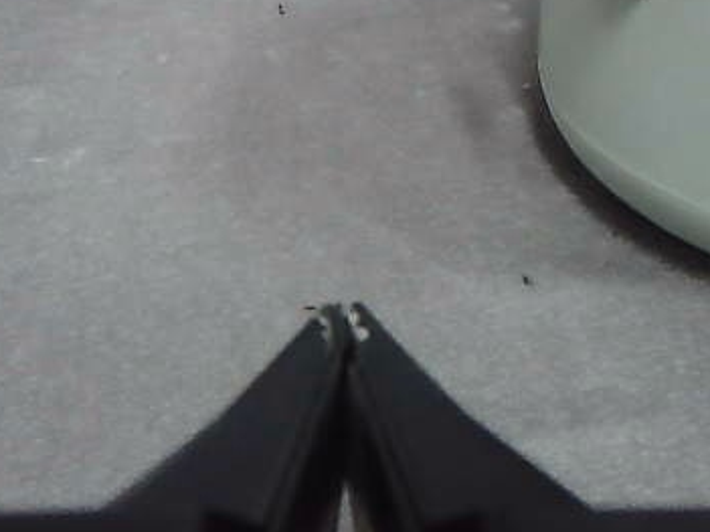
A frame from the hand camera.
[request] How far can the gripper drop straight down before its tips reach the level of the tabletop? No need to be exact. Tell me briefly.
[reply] I'd estimate 12 cm.
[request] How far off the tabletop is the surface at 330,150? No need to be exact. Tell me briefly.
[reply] It's 0 cm up.
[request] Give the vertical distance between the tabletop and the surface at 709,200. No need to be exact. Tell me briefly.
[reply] Its height is 3 cm.
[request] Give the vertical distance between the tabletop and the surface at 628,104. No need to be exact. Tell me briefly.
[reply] Its height is 5 cm.
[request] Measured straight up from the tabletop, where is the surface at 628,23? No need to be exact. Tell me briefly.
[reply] Its height is 8 cm.
